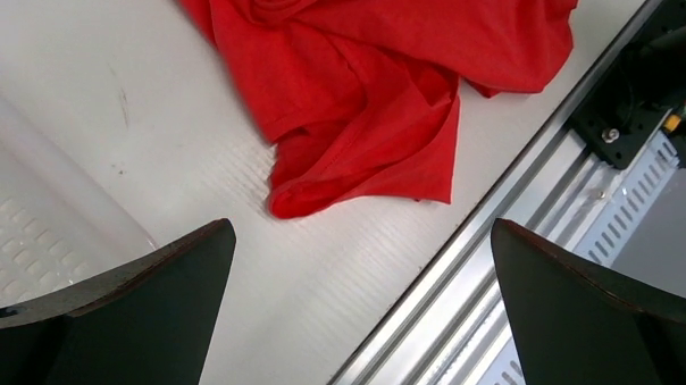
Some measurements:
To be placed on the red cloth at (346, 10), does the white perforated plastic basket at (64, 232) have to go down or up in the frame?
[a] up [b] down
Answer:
a
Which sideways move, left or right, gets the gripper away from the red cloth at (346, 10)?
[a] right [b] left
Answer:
a
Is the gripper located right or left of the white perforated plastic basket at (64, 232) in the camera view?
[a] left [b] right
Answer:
b
